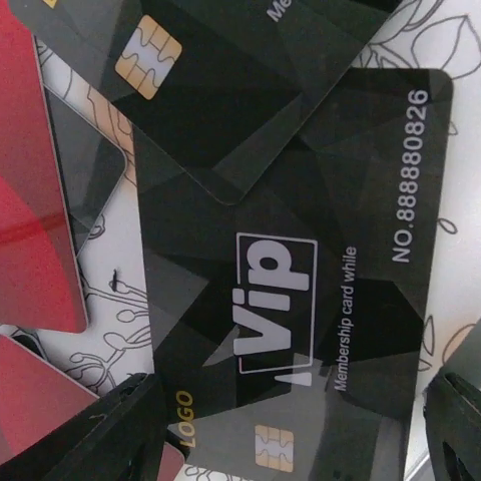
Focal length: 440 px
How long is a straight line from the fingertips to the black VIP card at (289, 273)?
0.033 metres
